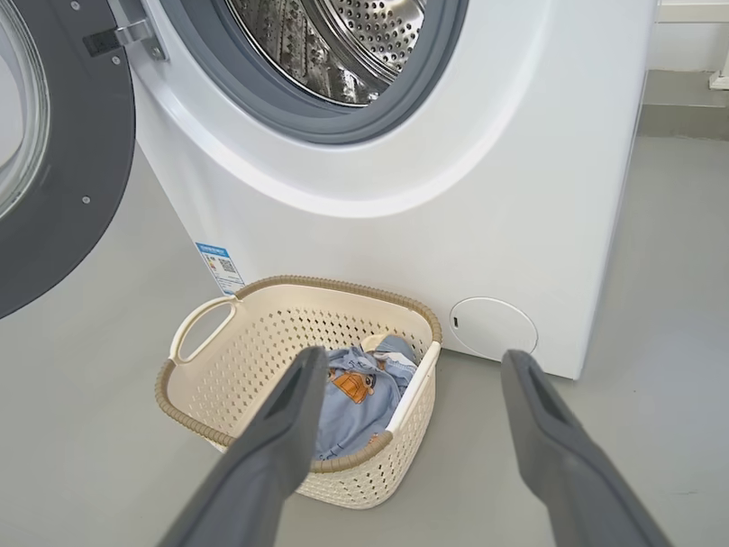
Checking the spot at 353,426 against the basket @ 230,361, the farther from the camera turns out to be the basket @ 230,361.
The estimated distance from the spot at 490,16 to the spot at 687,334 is 462 millimetres.
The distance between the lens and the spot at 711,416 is 441 millimetres.
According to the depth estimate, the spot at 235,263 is 680 millimetres from the camera.
